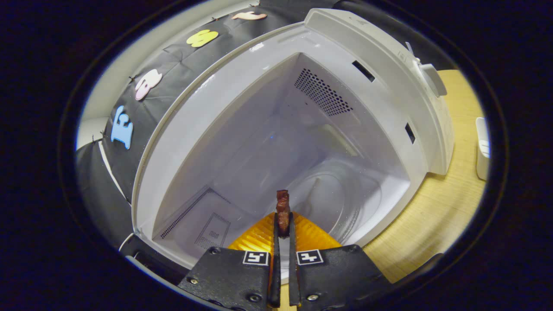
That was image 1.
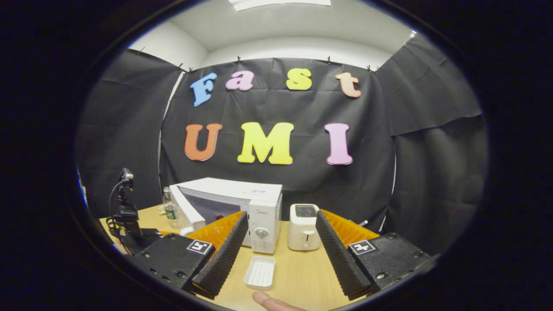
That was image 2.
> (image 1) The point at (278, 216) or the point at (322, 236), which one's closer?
The point at (322, 236)
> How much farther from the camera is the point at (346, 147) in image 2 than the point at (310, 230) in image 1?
716 millimeters
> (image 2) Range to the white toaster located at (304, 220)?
423 millimeters
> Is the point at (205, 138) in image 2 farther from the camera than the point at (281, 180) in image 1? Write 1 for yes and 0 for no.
1
